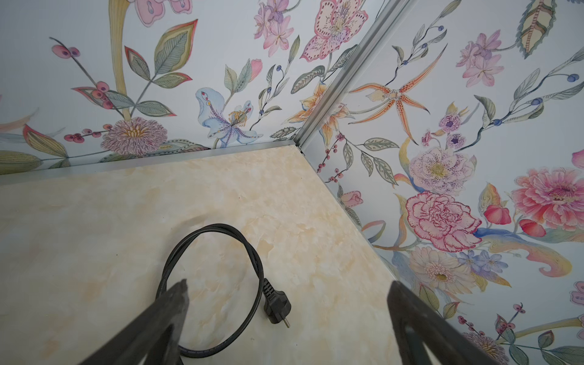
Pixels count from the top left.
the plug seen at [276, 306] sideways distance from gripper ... Left by 1.8 cm
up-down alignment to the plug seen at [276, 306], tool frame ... Down by 19.6 cm
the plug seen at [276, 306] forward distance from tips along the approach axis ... 12.1 cm
